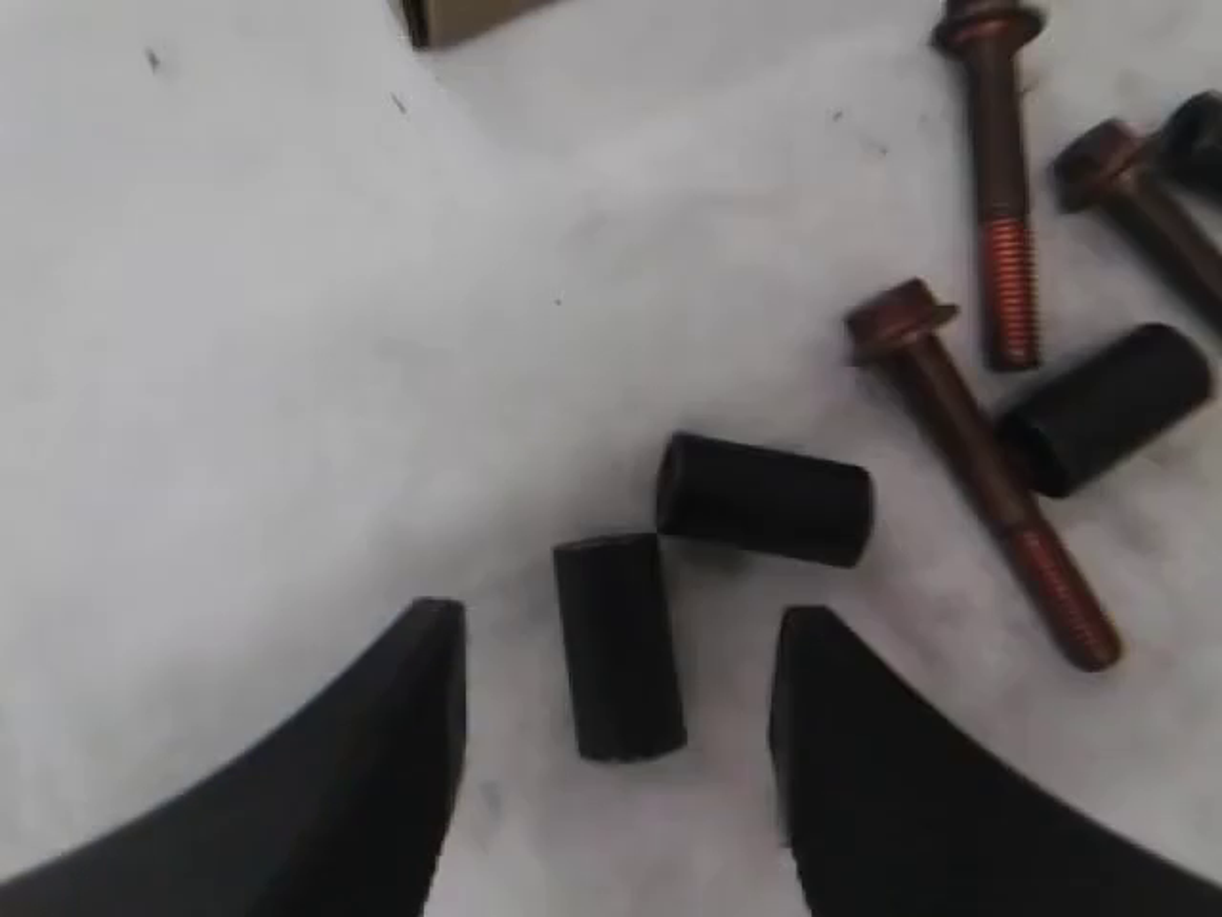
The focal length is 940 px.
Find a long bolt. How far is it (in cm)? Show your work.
Position in the image: (984, 467)
Opposite edges: (878, 297), (1122, 643)
Size in the image = sqrt((1122 - 878)**2 + (643 - 297)**2) = 423 px
Actual size ~ 7.3 cm
Distance = focal length * actual size / size in the image = 940 * 7.3 / 423 = 16.2 cm
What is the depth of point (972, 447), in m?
0.163
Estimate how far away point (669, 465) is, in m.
0.156
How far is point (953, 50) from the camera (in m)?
0.178
